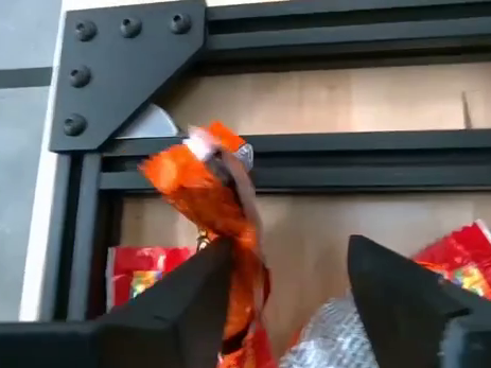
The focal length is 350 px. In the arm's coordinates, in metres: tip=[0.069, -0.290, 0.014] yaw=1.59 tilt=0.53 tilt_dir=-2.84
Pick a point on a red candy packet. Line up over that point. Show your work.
Red candy packet: pixel (466, 258)
Where the gripper would land: (299, 247)
Error right in the image: about 0.059 m
Error up in the image: about -0.003 m
Image right, in the arm's axes = (cos(yaw), sin(yaw)) = (cos(1.59), sin(1.59)) = (-0.019, 1.000)
Image up, in the arm's axes = (-sin(yaw), cos(yaw)) = (-1.000, -0.019)
Move = error right * image right + error up * image up = 0.059 * (-0.019, 1.000) + (-0.003) * (-1.000, -0.019) = (0.002, 0.059) m
Goal = tip + move = (0.069, -0.290) + (0.002, 0.059) = (0.071, -0.231) m
Distance to move = sqrt(0.002^2 + 0.059^2) = 0.059 m
Already lined up (within 0.02 m)? 0.059 >= 0.02, so no
